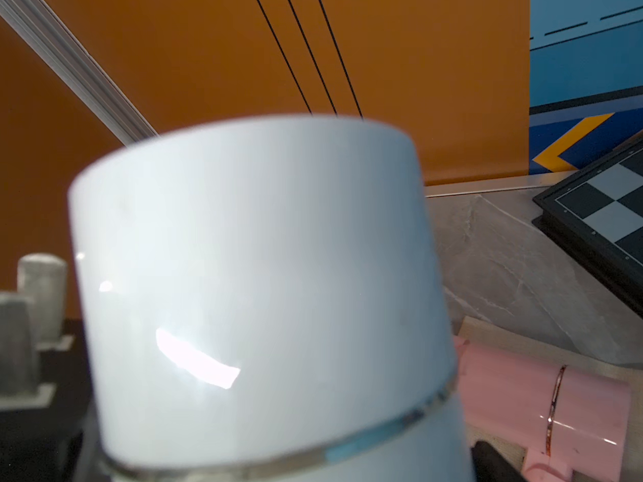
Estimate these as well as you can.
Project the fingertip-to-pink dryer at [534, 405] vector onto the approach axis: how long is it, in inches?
4.7 inches
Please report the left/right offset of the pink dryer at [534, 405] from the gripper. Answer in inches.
Right: 6.0 inches
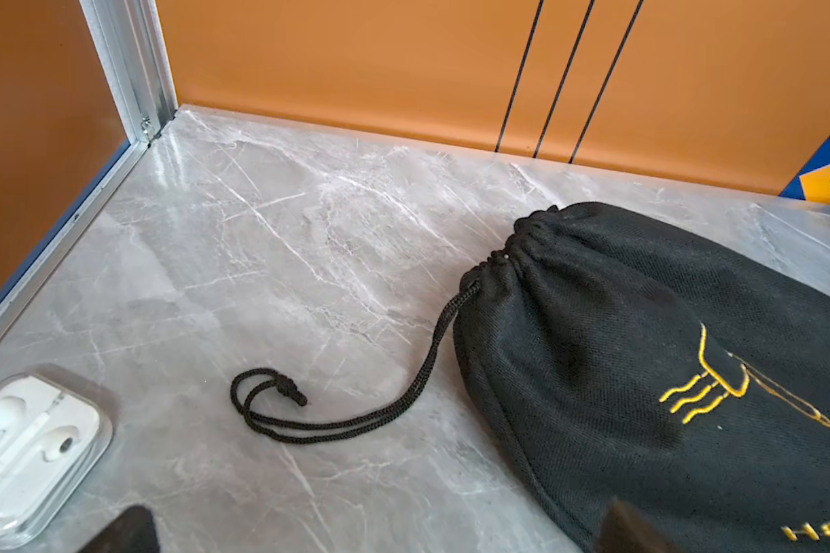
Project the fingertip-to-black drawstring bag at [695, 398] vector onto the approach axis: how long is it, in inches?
2.9 inches
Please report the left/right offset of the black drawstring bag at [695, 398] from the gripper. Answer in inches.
Right: 4.8 inches
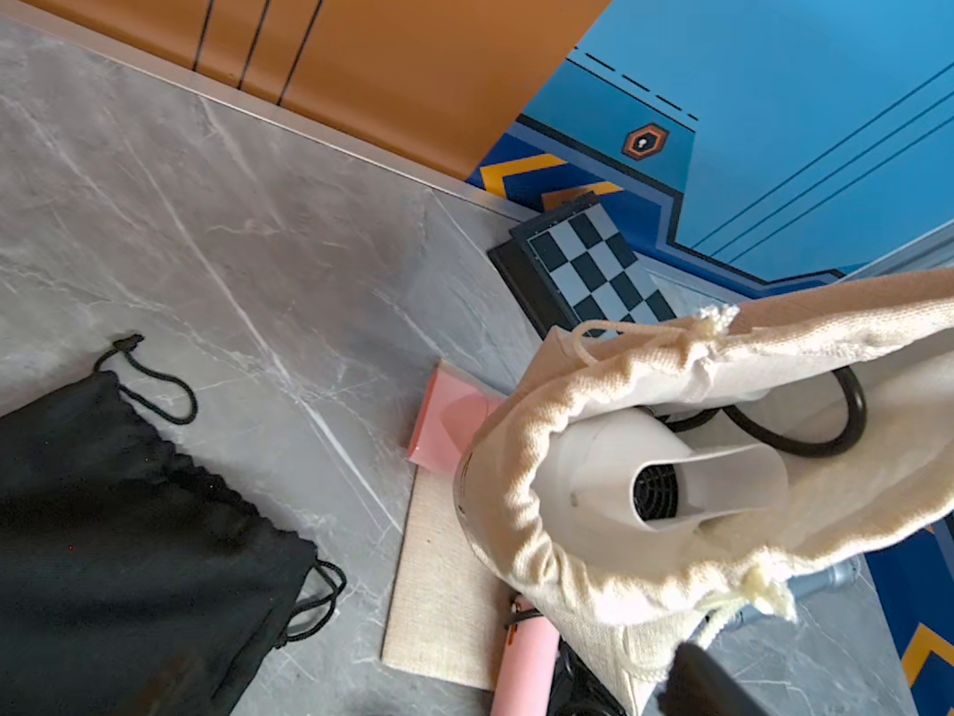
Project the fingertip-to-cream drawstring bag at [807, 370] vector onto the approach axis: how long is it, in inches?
3.4 inches
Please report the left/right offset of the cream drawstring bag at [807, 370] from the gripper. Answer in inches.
Right: 4.1 inches
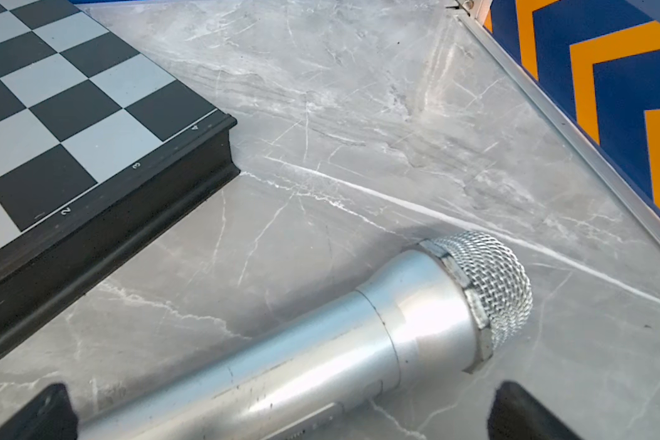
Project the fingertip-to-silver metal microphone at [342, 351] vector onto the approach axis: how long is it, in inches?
1.7 inches
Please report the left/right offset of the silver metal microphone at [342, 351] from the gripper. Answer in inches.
Right: 0.8 inches
